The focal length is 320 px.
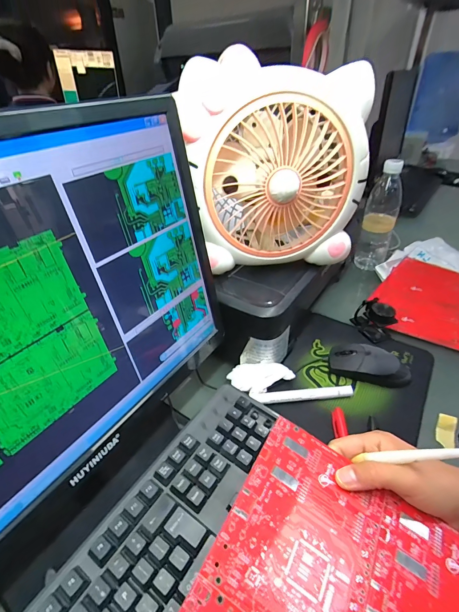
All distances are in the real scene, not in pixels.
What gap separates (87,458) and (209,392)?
18.5cm

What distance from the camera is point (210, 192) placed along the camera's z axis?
15.29 inches

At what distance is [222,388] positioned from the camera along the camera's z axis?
41.1cm

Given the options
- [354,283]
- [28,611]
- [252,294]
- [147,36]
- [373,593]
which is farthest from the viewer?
[147,36]

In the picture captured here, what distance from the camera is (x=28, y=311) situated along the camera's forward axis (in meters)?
0.235

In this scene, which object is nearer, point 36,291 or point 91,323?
point 36,291

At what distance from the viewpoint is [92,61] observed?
1670 millimetres

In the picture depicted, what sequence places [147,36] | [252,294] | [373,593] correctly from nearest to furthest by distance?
[373,593], [252,294], [147,36]

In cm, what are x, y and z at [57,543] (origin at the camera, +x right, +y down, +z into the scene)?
(-16.6, 22.9, 30.4)

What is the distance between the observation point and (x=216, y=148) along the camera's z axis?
1.199 ft

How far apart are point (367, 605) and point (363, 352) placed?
0.302m

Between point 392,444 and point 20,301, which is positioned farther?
point 392,444

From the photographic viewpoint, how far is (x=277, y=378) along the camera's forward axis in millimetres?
444

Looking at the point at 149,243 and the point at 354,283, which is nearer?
the point at 149,243

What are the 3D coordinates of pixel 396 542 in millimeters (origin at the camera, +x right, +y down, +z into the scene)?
(126, 179, 238)

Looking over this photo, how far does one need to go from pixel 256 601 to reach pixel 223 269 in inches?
13.85

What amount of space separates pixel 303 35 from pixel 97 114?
594mm

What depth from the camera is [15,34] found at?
3.444 feet

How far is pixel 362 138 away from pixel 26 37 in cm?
128.7

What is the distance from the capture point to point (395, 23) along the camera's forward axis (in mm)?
1147

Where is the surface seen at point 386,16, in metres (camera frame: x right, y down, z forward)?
(0.573, -1.054, 1.149)

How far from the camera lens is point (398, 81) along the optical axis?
1.111m

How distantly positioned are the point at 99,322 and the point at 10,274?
0.082m
